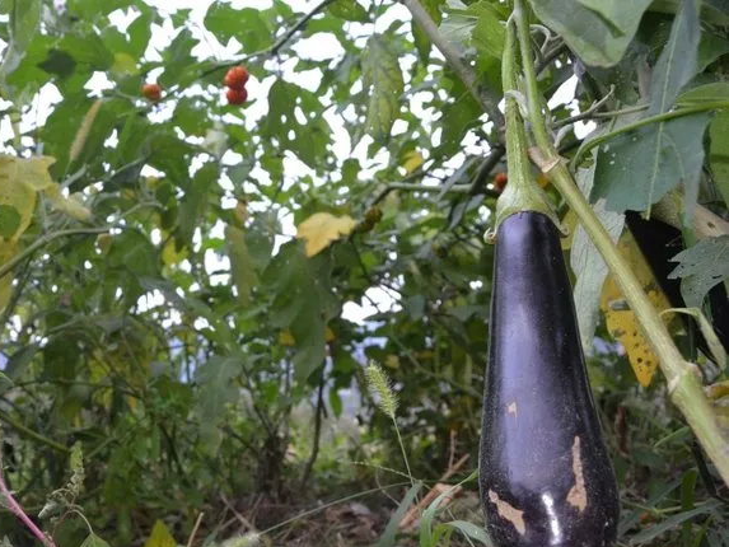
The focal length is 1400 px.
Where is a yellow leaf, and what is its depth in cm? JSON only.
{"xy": [626, 316], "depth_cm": 102.4}
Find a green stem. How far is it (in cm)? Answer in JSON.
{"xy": [518, 154], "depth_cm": 80.6}
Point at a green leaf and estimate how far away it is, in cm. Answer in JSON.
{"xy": [590, 265], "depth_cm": 87.9}
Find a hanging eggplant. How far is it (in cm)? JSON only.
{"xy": [541, 400], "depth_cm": 76.6}
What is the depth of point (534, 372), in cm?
77.4
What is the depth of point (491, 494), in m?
0.774
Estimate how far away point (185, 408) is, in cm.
154.7
